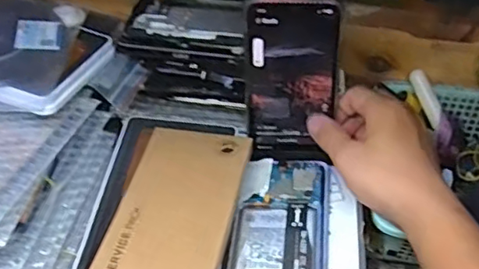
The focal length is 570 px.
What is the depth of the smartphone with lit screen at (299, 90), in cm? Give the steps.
Endpoints: (294, 0), (287, 160)
Physical size ≈ 13.4 cm
Apparent size = √((294 - 287)² + (160 - 0)²) = 160 px
Depth = focal length × physical size / apparent size = 570 × 13.4 / 160 = 47.7 cm
